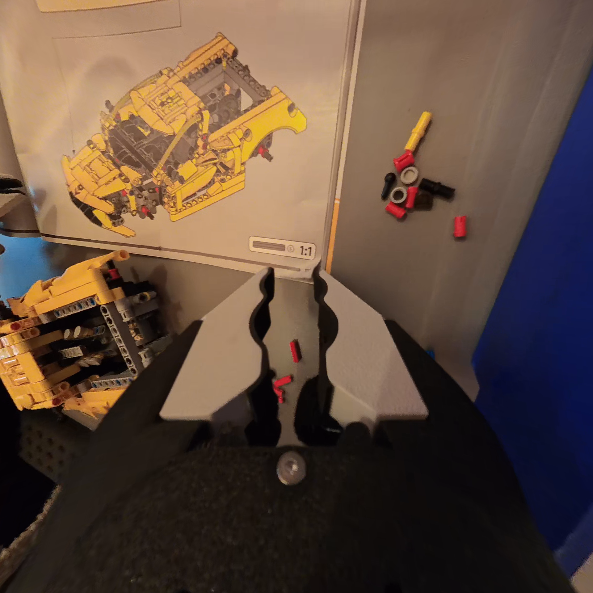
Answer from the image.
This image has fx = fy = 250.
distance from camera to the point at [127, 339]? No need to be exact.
It's about 18 cm away.

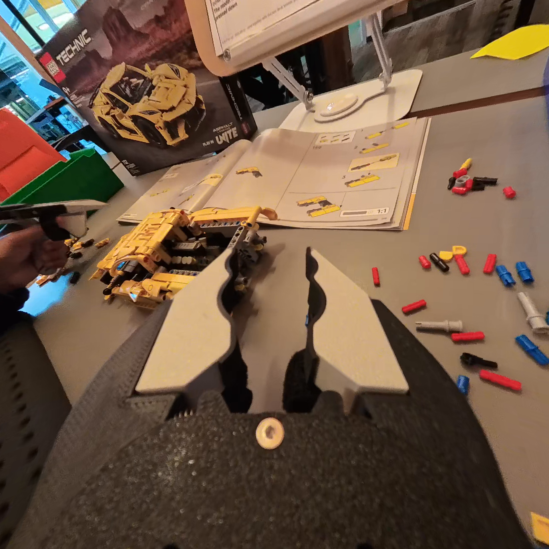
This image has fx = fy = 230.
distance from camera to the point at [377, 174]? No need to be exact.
It's about 26 cm away.

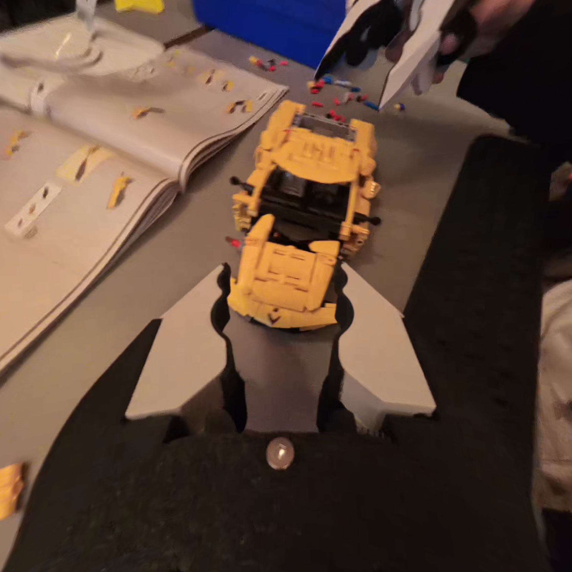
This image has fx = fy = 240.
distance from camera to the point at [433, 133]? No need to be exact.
It's about 37 cm away.

